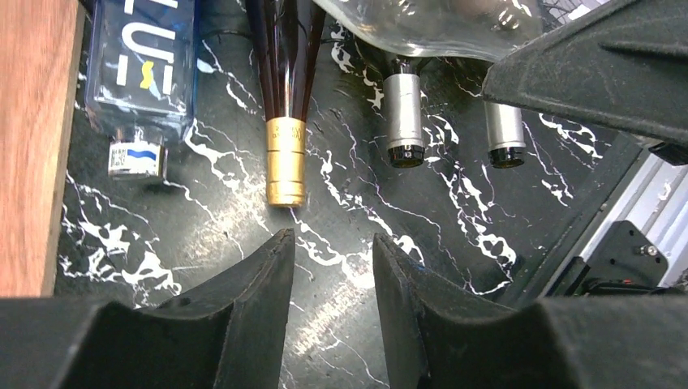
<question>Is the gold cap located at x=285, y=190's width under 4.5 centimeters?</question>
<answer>Yes.</answer>
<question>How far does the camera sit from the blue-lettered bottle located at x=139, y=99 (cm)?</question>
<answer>I'd estimate 21.0 centimeters.</answer>
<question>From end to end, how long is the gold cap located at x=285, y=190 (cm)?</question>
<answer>About 6.4 centimeters.</answer>
